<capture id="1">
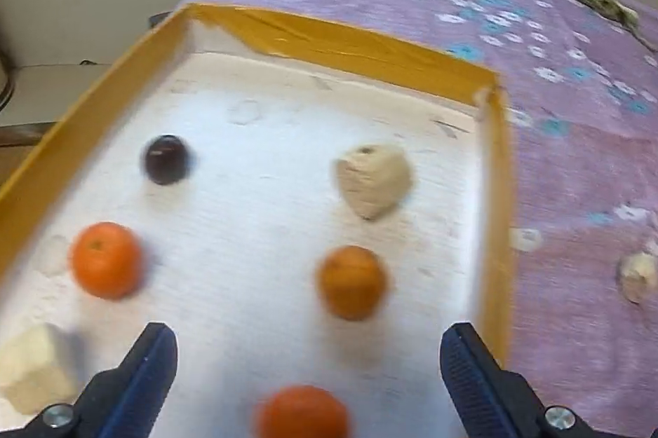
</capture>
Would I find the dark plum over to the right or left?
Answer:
left
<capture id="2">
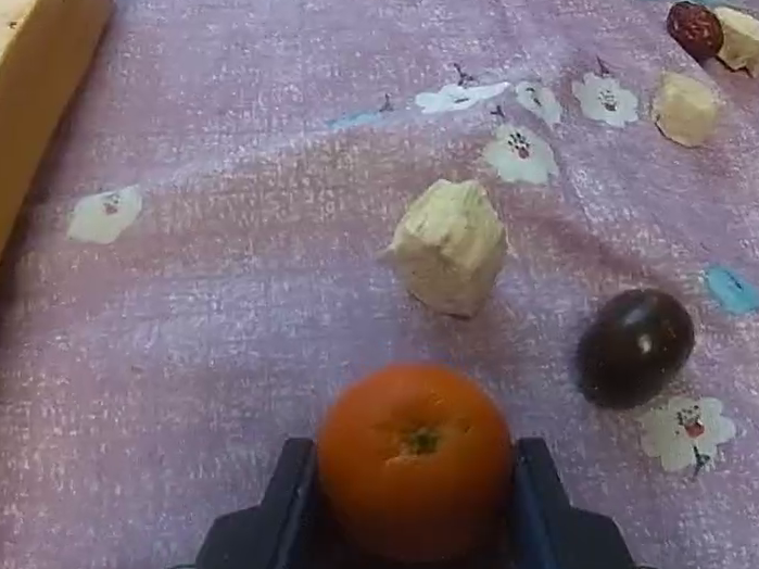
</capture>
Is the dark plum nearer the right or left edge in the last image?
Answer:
right
